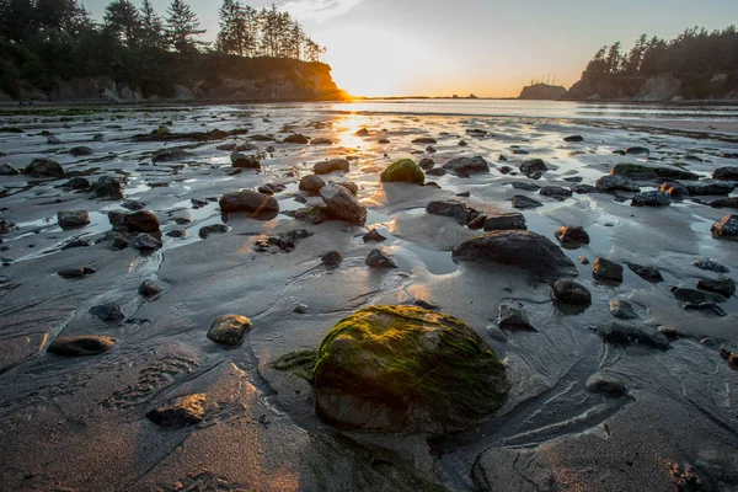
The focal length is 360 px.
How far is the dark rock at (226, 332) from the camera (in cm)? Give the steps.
Edges: (208, 330), (249, 330)
True span ≈ 32.8 cm
Apparent span = 249 - 208 = 41 px
Distance = focal length × true span / apparent span = 360 × 32.8 / 41 = 288.0 cm
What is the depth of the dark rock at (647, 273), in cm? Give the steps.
Edges: (626, 263), (663, 279)
True span ≈ 43.3 cm
Apparent span = √((663 - 626)² + (279 - 263)²) = 40 px
Distance = focal length × true span / apparent span = 360 × 43.3 / 40 = 389.7 cm
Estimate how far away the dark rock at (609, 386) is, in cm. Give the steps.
Edges: (587, 379), (627, 392)
True span ≈ 27.5 cm
Apparent span = √((627 - 587)² + (392 - 379)²) = 42 px
Distance = focal length × true span / apparent span = 360 × 27.5 / 42 = 235.7 cm
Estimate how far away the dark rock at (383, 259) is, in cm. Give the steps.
Edges: (365, 261), (395, 262)
True span ≈ 34.6 cm
Apparent span = √((395 - 365)² + (262 - 261)²) = 30 px
Distance = focal length × true span / apparent span = 360 × 34.6 / 30 = 415.2 cm
